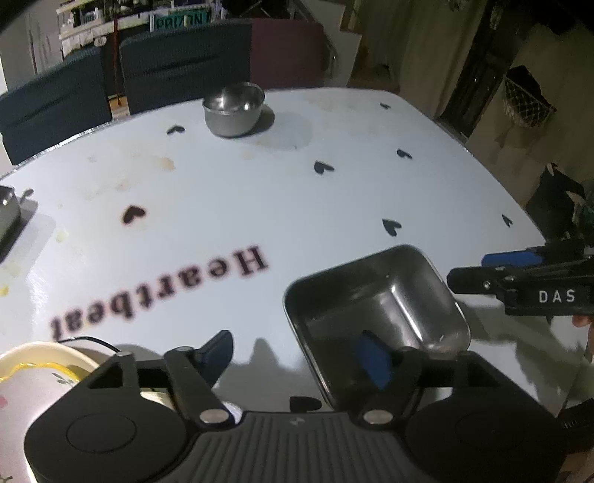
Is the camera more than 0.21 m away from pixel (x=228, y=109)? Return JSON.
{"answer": true}
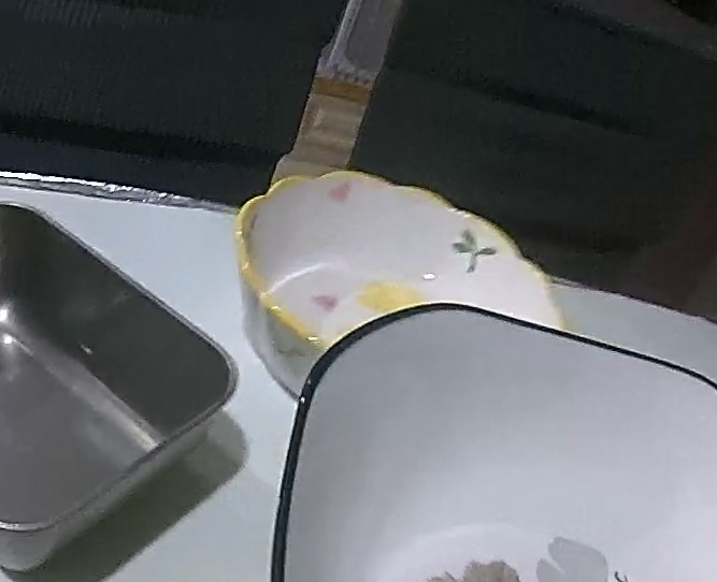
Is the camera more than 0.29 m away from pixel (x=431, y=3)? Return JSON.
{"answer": true}
